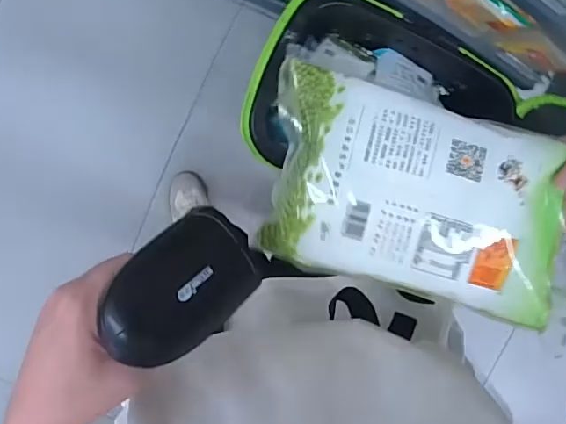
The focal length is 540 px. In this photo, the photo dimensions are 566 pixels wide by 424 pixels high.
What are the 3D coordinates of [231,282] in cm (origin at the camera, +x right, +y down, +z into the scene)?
(-3.0, 4.1, 31.0)

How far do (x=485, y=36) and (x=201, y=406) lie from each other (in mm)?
919

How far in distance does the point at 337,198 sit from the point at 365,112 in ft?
0.197

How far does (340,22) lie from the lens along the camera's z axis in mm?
1111

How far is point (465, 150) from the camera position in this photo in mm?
333

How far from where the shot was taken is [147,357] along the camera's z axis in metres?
0.283

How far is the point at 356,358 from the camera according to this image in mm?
357

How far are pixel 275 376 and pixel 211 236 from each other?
0.112 meters

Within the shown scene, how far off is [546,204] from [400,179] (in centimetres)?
11.5

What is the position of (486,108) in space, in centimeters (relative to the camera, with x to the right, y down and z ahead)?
(44.6, -24.4, 112.4)

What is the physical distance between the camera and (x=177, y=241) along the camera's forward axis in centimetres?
30.2

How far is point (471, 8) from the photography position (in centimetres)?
85.5

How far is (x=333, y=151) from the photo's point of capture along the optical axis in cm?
34.5

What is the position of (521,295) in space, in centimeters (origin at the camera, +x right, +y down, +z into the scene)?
(16.5, 5.3, 34.2)

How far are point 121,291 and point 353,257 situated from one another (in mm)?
151

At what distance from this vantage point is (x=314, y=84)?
35.7 centimetres

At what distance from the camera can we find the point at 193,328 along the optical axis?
0.294 meters
